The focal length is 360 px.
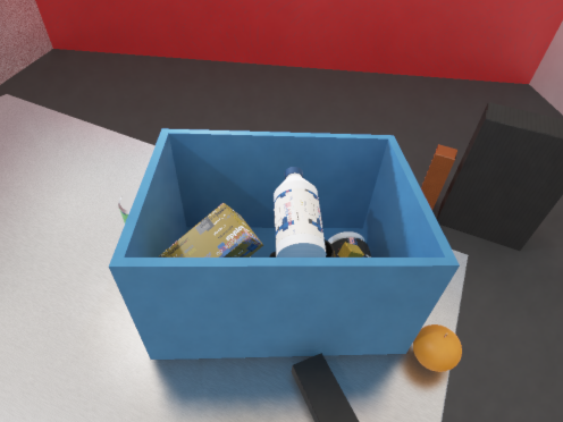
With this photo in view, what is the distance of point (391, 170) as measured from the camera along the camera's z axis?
615 millimetres

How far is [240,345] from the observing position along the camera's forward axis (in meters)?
0.52

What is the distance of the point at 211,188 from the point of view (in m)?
0.69

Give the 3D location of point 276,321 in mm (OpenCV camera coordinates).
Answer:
(-6, 151, 482)

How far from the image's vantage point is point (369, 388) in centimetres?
52.0

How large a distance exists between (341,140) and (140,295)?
0.41 metres

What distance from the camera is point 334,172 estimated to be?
0.68m

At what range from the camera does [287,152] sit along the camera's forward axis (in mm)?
643

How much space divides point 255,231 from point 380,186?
0.27m

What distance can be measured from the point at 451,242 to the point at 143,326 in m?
1.87

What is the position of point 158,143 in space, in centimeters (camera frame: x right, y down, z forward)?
(-19.5, -10.6, 58.4)

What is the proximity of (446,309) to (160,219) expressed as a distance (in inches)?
20.29

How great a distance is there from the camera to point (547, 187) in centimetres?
169.0

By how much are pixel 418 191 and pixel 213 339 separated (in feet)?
1.20

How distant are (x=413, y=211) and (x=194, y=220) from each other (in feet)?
1.41

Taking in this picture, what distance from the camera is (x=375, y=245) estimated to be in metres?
0.69

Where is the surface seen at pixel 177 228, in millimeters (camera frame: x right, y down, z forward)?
(-191, 33, 671)

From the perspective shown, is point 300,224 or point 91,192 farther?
point 91,192

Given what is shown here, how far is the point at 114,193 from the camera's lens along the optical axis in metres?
0.83
